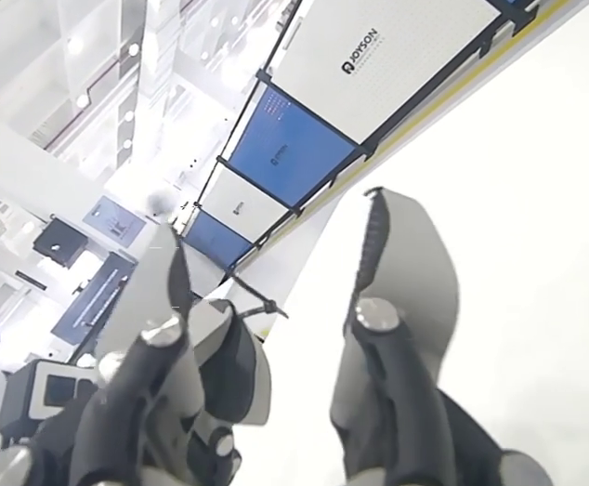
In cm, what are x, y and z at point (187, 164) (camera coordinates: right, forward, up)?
(-208.4, 817.7, 156.2)

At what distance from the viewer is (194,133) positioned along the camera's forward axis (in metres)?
8.28

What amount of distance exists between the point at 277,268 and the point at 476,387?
373.2 cm

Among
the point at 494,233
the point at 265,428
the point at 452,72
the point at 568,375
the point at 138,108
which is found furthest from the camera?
the point at 138,108

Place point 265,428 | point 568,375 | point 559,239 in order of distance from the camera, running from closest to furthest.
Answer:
1. point 568,375
2. point 559,239
3. point 265,428

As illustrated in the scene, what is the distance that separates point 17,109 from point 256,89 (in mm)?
6170

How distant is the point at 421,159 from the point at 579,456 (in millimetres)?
396

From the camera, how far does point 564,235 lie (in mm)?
250

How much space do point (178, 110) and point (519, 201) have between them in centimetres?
872.7

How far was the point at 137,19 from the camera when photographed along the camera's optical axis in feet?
26.93

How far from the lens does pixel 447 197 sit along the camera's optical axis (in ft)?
1.32

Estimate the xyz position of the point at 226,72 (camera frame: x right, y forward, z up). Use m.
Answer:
(-1.359, 8.420, 3.509)

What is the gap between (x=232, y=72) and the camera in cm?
846.3

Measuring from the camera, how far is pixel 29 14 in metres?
6.29

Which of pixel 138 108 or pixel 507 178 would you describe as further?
pixel 138 108

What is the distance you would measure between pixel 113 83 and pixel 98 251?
4.49m

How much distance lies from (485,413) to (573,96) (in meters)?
0.24

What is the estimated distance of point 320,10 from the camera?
2550 millimetres

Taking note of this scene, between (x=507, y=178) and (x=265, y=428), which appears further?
(x=265, y=428)

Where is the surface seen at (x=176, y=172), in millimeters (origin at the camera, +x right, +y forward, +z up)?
(-2287, 8104, 1404)

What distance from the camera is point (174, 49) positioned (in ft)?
27.22

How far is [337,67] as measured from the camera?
2.82m

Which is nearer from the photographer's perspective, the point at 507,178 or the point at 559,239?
the point at 559,239
